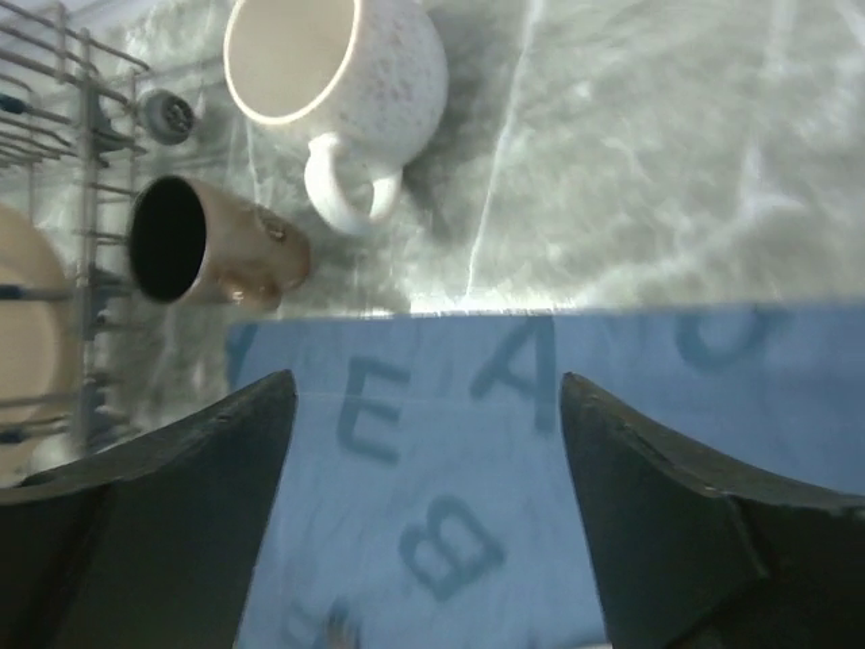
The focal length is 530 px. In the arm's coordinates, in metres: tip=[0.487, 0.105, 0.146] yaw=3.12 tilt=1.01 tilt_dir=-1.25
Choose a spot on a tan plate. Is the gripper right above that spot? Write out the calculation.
Tan plate: pixel (37, 345)
Going straight down, the gripper lands at: (555, 371)
Gap right in the picture ~ -0.313 m
Gap up in the picture ~ 0.012 m
Picture right, in the arm's axes = (cos(yaw), sin(yaw)) = (cos(3.12), sin(3.12)) = (-1.000, 0.022)
Picture up, in the arm's axes = (-sin(yaw), cos(yaw)) = (-0.022, -1.000)
Move = gap right * picture right + gap up * picture up = -0.313 * (-1.000, 0.022) + 0.012 * (-0.022, -1.000) = (0.313, -0.019) m
Target = tip + move = (0.487, 0.105) + (0.313, -0.019) = (0.800, 0.086) m
Distance to move = sqrt(0.313**2 + (-0.019)**2) = 0.314 m
Lined up (within 0.02 m)? 0.314 >= 0.02, so no
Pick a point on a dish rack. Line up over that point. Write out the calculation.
Dish rack: pixel (83, 142)
Going straight down, the gripper lands at: (555, 371)
Gap right in the picture ~ -0.260 m
Gap up in the picture ~ 0.132 m
Picture right, in the arm's axes = (cos(yaw), sin(yaw)) = (cos(3.12), sin(3.12)) = (-1.000, 0.022)
Picture up, in the arm's axes = (-sin(yaw), cos(yaw)) = (-0.022, -1.000)
Move = gap right * picture right + gap up * picture up = -0.260 * (-1.000, 0.022) + 0.132 * (-0.022, -1.000) = (0.257, -0.138) m
Target = tip + move = (0.487, 0.105) + (0.257, -0.138) = (0.744, -0.033) m
Distance to move = sqrt(0.257**2 + (-0.138)**2) = 0.292 m
Lined up to begin with (within 0.02 m)? 0.292 >= 0.02, so no
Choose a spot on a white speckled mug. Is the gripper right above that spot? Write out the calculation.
White speckled mug: pixel (346, 75)
Going straight down, the gripper lands at: (555, 371)
Gap right in the picture ~ -0.061 m
Gap up in the picture ~ 0.123 m
Picture right, in the arm's axes = (cos(yaw), sin(yaw)) = (cos(3.12), sin(3.12)) = (-1.000, 0.022)
Picture up, in the arm's axes = (-sin(yaw), cos(yaw)) = (-0.022, -1.000)
Move = gap right * picture right + gap up * picture up = -0.061 * (-1.000, 0.022) + 0.123 * (-0.022, -1.000) = (0.058, -0.124) m
Target = tip + move = (0.487, 0.105) + (0.058, -0.124) = (0.545, -0.019) m
Distance to move = sqrt(0.058**2 + (-0.124)**2) = 0.137 m
Lined up (within 0.02 m)? 0.137 >= 0.02, so no
